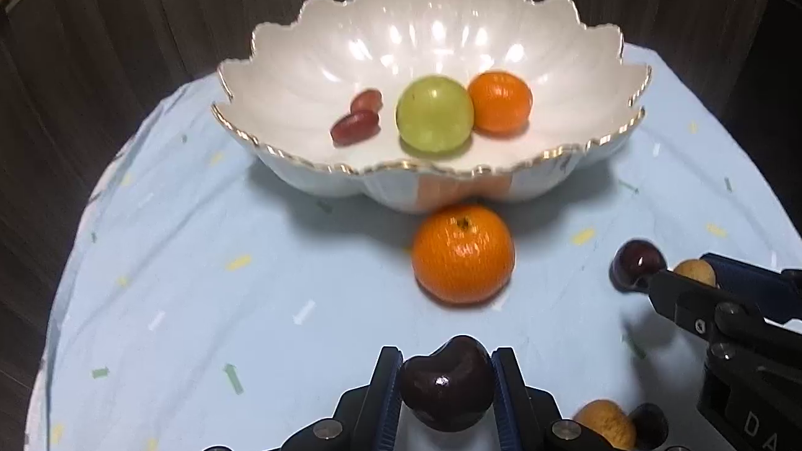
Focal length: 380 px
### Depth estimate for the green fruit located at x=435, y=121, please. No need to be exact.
Depth: 8 inches.

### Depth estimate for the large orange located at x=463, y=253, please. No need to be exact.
Depth: 6 inches.

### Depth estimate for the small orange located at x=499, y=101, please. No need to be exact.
Depth: 9 inches.

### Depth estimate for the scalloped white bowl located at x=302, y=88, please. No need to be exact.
Depth: 10 inches.

